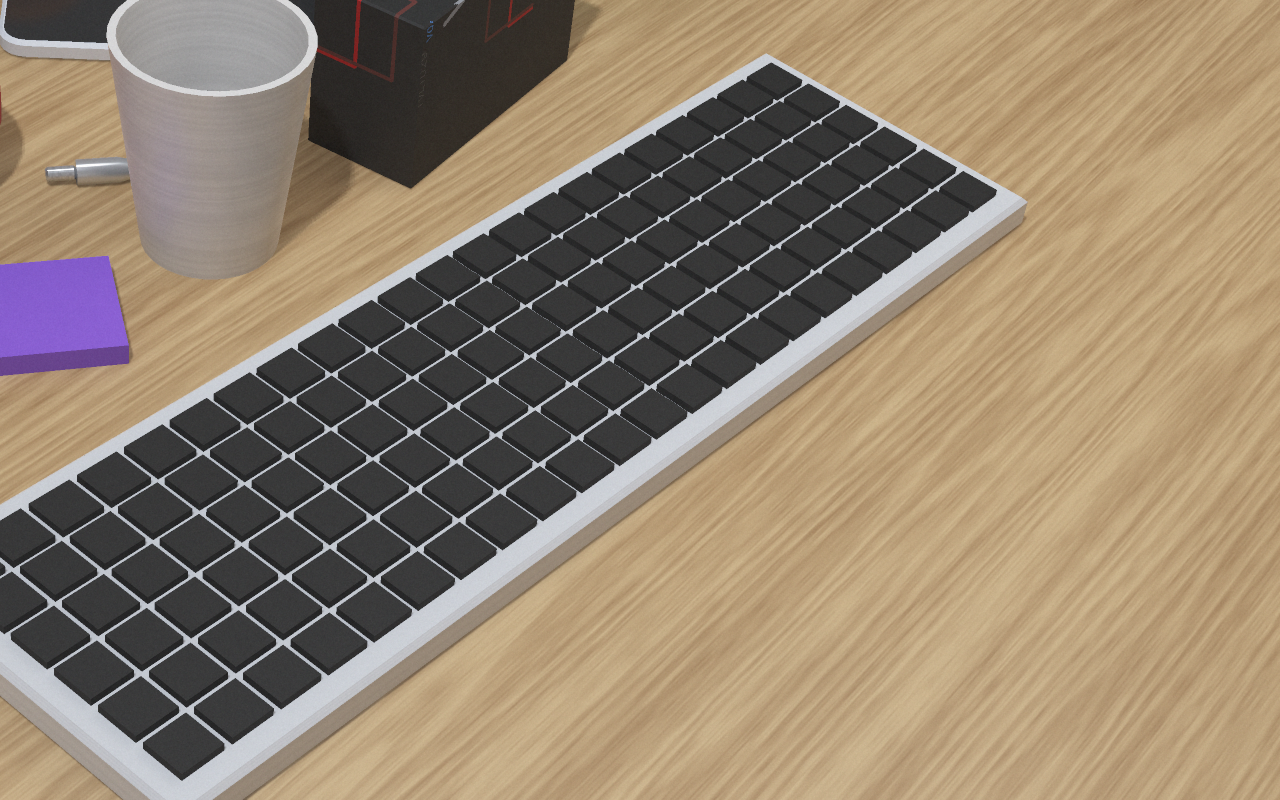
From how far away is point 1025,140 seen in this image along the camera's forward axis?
3.294 ft

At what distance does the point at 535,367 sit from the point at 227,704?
0.594ft

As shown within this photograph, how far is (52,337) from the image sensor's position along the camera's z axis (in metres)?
0.826

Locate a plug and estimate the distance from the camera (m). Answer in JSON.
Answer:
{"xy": [91, 171], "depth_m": 0.897}

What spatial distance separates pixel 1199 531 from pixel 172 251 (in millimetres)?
369

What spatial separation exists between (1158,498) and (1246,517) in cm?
3.1

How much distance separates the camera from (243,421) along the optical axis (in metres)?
0.799

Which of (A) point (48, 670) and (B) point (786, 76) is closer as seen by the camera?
(A) point (48, 670)

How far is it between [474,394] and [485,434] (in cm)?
2.0

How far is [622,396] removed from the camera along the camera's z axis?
32.59 inches

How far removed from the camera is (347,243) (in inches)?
35.33

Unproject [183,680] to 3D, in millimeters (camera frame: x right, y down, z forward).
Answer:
(-132, 81, 710)

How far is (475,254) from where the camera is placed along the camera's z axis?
0.875 m

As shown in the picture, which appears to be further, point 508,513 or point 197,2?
point 197,2

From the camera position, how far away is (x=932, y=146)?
39.06 inches

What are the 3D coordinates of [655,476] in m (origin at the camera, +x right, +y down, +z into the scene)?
(0.005, 0.025, 0.809)

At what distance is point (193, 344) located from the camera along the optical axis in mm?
845

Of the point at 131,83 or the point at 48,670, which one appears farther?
the point at 131,83
